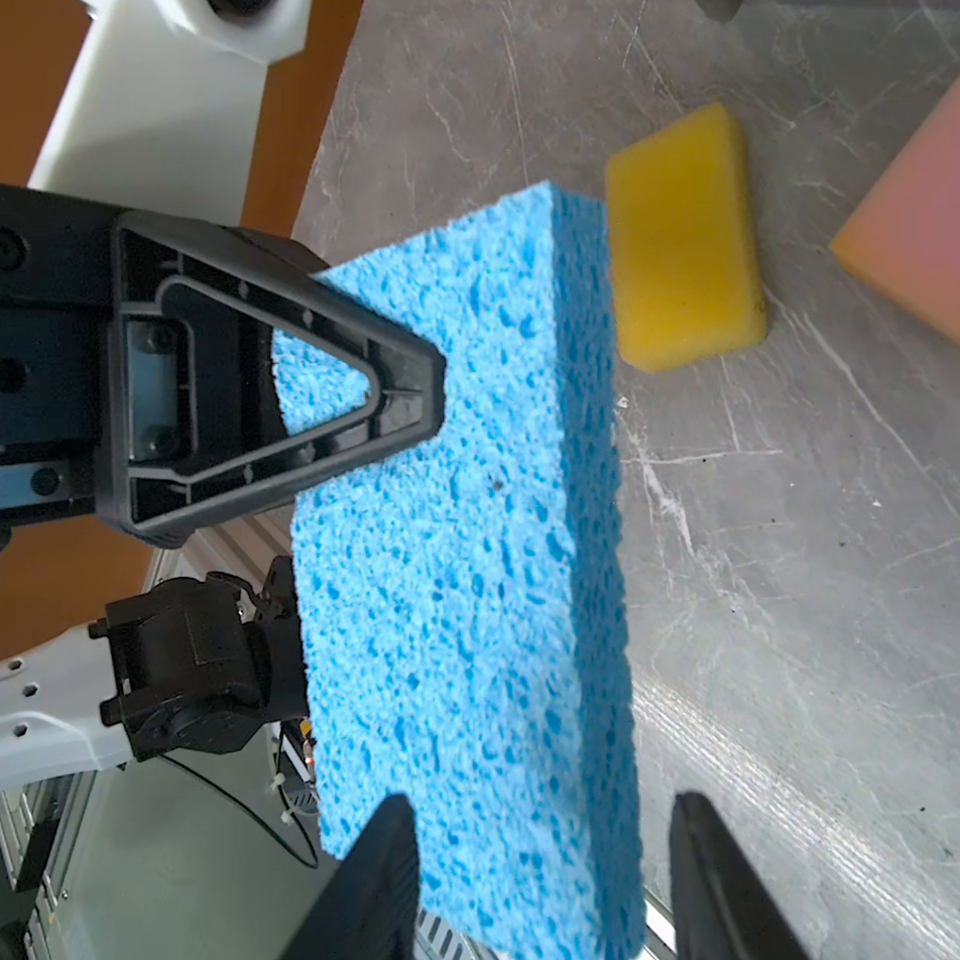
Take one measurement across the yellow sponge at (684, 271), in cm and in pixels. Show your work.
Physical size ~ 11.5 cm
Edge pixels: (666, 128), (696, 361)
Size in the image = sqrt((696 - 666)**2 + (361 - 128)**2) = 235 px
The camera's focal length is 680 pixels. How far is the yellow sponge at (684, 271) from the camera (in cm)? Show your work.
Distance = focal length * physical size / size in the image = 680 * 11.5 / 235 = 33.3 cm
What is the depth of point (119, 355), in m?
0.145
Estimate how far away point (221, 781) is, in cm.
56.3
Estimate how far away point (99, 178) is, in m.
0.158
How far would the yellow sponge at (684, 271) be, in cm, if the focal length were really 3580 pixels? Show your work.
Distance = focal length * physical size / size in the image = 3580 * 11.5 / 235 = 175.2 cm
